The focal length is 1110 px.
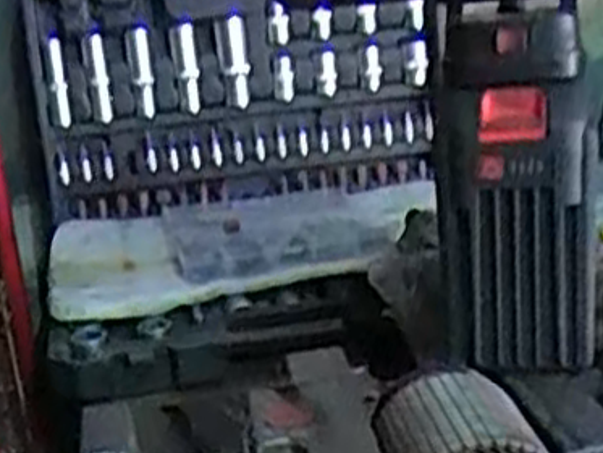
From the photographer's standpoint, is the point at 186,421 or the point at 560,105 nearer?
the point at 560,105

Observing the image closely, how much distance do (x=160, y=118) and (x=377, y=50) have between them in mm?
202

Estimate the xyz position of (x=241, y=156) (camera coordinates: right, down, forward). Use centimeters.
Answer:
(-5.5, -6.4, 101.3)

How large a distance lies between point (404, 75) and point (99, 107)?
0.275 m

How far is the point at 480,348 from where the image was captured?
562mm

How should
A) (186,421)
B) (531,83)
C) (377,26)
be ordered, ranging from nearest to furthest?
(531,83) < (186,421) < (377,26)

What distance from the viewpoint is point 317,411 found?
1.747 feet

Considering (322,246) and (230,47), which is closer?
(322,246)

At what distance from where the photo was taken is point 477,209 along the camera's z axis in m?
0.536

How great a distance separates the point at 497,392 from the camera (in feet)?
1.740

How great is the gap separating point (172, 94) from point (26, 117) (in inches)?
5.29

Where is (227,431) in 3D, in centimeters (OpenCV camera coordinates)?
(-4.8, 13.1, 70.2)

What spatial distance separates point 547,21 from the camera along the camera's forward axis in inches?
21.11

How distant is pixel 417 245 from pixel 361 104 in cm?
25.7

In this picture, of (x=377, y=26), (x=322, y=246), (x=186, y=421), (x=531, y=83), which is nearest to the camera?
(x=531, y=83)

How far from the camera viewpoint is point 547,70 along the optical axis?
524mm

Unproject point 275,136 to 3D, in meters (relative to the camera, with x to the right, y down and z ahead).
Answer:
(-0.024, -0.082, 1.024)

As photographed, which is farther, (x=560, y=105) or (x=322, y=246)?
(x=322, y=246)

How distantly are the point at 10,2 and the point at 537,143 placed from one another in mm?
630

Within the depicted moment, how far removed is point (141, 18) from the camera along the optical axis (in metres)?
0.982

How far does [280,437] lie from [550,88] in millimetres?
202

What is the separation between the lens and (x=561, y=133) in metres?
0.523

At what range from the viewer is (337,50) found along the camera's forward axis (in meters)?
1.007
